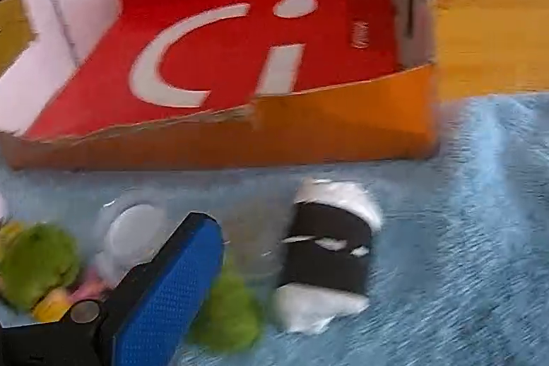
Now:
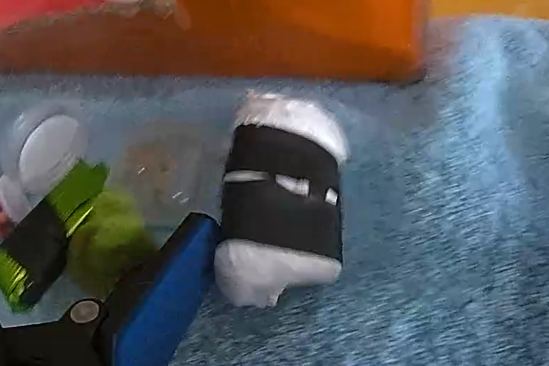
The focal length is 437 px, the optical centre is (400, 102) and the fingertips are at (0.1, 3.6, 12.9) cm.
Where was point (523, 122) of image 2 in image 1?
[519, 174]
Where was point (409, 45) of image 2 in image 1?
[426, 129]
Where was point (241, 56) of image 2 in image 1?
[292, 149]
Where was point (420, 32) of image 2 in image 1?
[433, 118]
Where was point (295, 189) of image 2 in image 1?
[331, 247]
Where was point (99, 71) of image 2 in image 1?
[169, 166]
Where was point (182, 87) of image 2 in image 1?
[246, 176]
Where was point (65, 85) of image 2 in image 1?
[139, 178]
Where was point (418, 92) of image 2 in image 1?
[436, 162]
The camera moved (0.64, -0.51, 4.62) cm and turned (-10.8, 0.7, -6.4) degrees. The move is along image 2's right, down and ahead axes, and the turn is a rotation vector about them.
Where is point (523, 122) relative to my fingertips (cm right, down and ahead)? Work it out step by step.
Match in image 1: (519, 174)
Lens distortion: too large to triangulate
Depth by eye ~ 14.8 cm
Right of the camera = (x - centre x) * depth / focal length = (523 - 400) * 14.8 / 437 = 4.2 cm
Down from the camera = (y - centre y) * depth / focal length = (122 - 102) * 14.8 / 437 = 0.7 cm
From the fingertips = (right, down, depth) - fingertips = (4.2, 0.7, 14.8) - (0.1, 3.6, 12.9) = (4.1, -2.9, 1.9) cm
If I closed now, would that point be between the fingertips? no
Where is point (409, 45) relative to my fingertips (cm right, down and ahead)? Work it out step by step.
Match in image 1: (426, 129)
Lens distortion: small
Without the rotation = (426, 129) rotated by (10.8, -0.7, 6.4) degrees = (422, 49)
Disparity in x = 422 - 409 = 13 px
Pixels from centre = 422 - 400 = 22 px
Depth = (focal length * move right - pixels from centre * move ahead) / disparity = (437 * 0.64 - 22 * 4.62) / 13 = (279.68 - 101.64) / 13 = 178.04 / 13 = 13.7 cm
Right of the camera = (x - centre x) * depth / focal length = (409 - 400) * 13.7 / 437 = 0.3 cm
Down from the camera = (y - centre y) * depth / focal length = (45 - 102) * 13.7 / 437 = -1.8 cm
From the fingertips = (right, down, depth) - fingertips = (0.3, -1.8, 13.7) - (0.1, 3.6, 12.9) = (0.2, -5.4, 0.8) cm
If I closed now, would that point be between the fingertips? no
